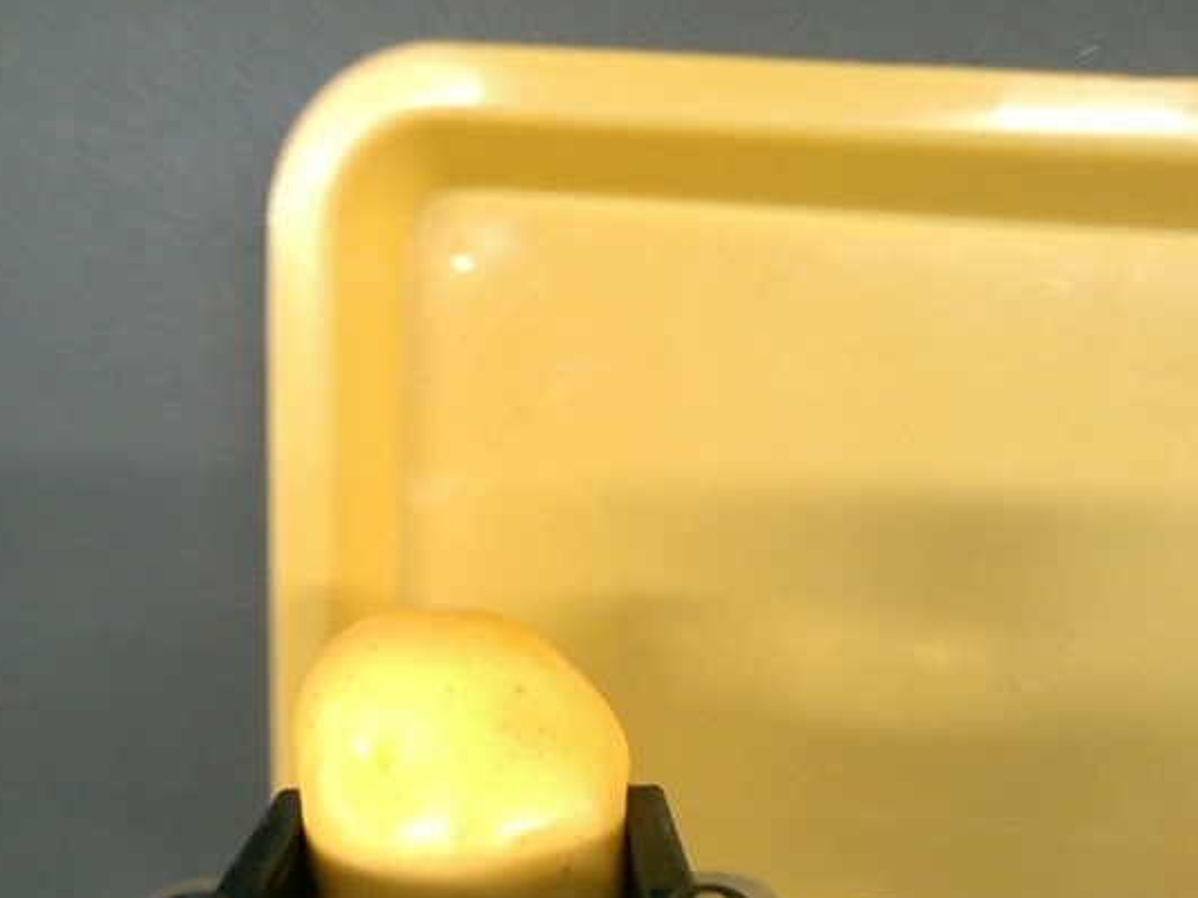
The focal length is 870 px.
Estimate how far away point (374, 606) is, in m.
0.224
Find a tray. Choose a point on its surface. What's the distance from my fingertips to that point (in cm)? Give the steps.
Where the fingertips would meet: at (473, 868), depth ≈ 16.4 cm
Tray: at (796, 385), depth ≈ 21.3 cm
Ahead = object depth - fingertip depth = 21.3 - 16.4 = 4.9 cm
Right of the fingertips ≈ 7.7 cm
Down from the fingertips ≈ -10.1 cm
Straight-line distance = sqrt(ahead^2 + right^2 + down^2) = sqrt(4.9^2 + 7.7^2 + (-10.1)^2) = 13.6 cm
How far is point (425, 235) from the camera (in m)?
0.211
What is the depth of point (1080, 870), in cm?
23.7
